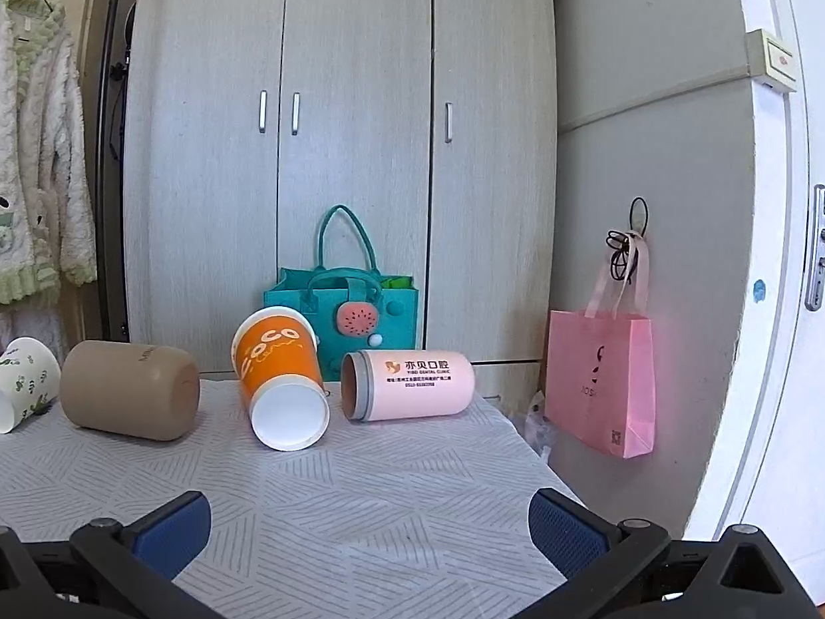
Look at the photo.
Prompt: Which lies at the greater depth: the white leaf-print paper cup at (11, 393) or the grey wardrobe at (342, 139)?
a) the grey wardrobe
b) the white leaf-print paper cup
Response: a

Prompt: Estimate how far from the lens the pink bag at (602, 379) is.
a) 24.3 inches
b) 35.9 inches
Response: b

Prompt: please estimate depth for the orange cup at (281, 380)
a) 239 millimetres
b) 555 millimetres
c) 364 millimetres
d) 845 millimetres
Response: c

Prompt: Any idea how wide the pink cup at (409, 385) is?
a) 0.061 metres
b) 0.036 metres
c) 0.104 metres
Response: a

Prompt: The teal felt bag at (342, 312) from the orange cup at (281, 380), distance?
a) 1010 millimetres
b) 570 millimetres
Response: b

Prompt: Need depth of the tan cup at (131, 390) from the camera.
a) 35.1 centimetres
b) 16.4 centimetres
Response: a

